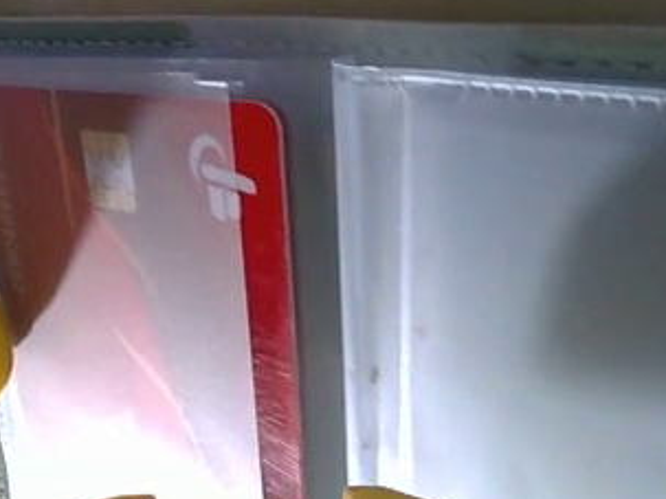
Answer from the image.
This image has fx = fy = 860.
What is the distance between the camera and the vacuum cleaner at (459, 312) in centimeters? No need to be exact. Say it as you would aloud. Can't see any vacuum cleaner
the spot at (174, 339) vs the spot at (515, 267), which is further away The spot at (174, 339)
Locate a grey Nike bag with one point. Not visible
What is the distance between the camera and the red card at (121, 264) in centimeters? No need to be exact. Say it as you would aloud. Twelve centimetres
